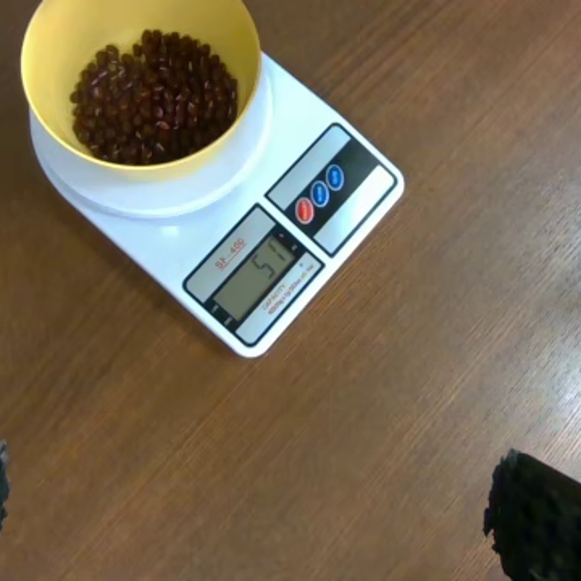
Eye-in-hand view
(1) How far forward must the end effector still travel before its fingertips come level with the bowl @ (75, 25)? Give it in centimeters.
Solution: 24.6
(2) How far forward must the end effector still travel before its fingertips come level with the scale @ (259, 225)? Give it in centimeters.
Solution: 22.7
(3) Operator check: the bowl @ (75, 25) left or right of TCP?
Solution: left
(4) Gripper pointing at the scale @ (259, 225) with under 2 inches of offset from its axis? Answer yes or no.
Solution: yes
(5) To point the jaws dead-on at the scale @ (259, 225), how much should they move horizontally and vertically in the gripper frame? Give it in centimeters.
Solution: 0.1 right / 3.0 down
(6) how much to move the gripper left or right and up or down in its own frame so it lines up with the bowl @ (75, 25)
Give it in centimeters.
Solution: 9.9 left / 7.8 up
